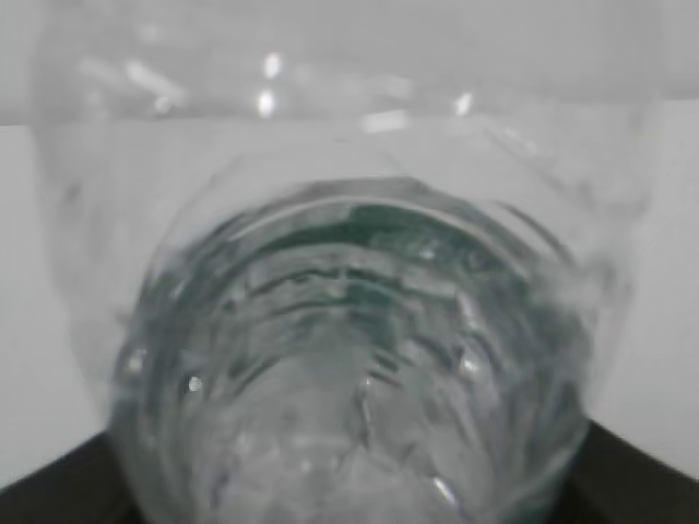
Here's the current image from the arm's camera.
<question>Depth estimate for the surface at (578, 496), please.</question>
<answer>approx. 6.4 centimetres</answer>
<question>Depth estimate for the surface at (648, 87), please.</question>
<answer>approx. 30.8 centimetres</answer>
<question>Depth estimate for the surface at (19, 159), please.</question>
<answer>approx. 39.2 centimetres</answer>
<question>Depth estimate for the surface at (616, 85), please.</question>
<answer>approx. 31.3 centimetres</answer>
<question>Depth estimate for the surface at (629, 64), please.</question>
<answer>approx. 30.5 centimetres</answer>
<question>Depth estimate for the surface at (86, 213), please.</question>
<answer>approx. 30.1 centimetres</answer>
